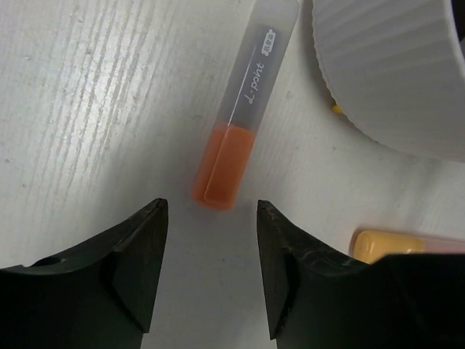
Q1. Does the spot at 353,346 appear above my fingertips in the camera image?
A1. No

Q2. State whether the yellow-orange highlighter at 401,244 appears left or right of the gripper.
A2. Right

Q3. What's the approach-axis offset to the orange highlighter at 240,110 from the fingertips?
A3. 45 millimeters

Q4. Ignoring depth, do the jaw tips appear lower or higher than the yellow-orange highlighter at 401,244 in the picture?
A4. Higher

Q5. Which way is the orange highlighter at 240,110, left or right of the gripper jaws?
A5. Right

